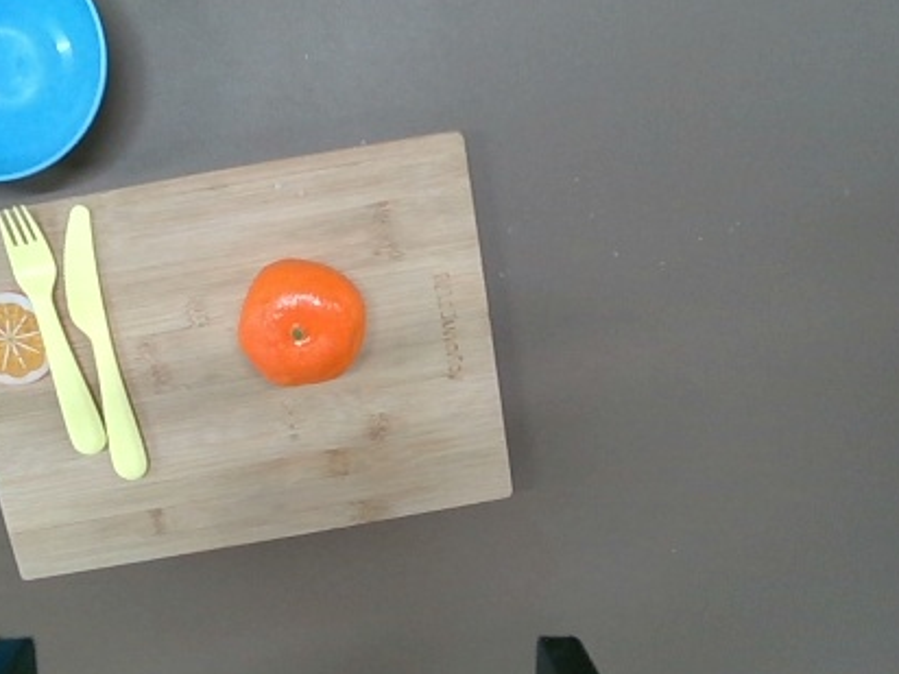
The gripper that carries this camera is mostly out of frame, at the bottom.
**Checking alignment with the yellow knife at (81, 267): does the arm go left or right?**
Hmm, left.

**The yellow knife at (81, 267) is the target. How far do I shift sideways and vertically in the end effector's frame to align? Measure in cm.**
It's 14.8 centimeters left and 7.4 centimeters up.

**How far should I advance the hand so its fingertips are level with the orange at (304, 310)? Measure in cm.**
31.1 centimeters more.

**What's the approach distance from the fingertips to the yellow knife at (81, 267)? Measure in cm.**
About 35.4 centimeters along the axis.

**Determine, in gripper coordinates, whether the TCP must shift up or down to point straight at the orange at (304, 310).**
Move the gripper up.

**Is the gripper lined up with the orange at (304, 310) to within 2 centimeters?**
No

